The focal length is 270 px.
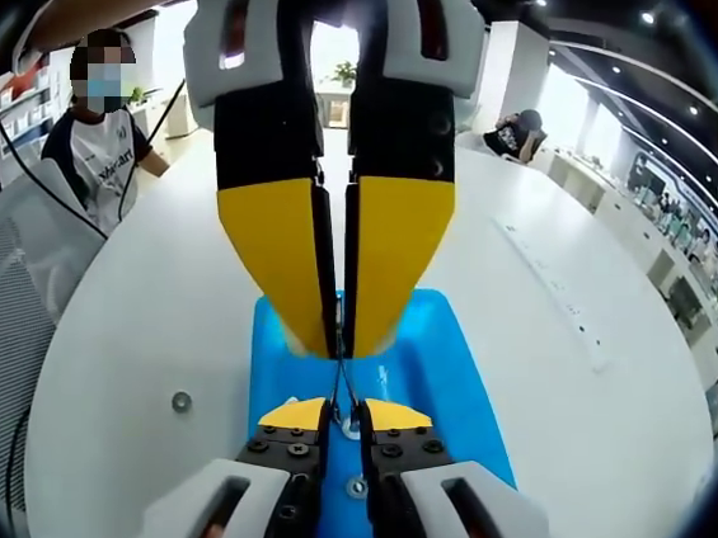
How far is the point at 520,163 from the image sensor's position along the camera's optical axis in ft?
5.75

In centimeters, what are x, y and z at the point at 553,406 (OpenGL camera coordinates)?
(17.3, -11.8, -16.7)

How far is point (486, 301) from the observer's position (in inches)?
9.98

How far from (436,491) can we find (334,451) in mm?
109

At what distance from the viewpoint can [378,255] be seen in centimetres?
5.8

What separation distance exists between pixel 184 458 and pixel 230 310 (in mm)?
126

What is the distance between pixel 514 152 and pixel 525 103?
89.33 inches

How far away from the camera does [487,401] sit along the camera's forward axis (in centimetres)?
11.8

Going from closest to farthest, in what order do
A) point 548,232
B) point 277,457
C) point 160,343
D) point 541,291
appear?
point 277,457
point 160,343
point 541,291
point 548,232

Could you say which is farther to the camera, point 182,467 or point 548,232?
point 548,232

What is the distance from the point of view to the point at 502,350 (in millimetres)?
209

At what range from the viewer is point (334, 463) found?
0.13 meters

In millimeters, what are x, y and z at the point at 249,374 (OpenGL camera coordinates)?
(-75, -73, -165)

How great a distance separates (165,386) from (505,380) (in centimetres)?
26.4

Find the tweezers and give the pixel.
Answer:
(350,391)

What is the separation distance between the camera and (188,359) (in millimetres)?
162

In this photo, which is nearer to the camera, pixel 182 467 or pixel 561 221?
pixel 182 467

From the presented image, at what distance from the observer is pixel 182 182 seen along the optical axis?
37.3cm
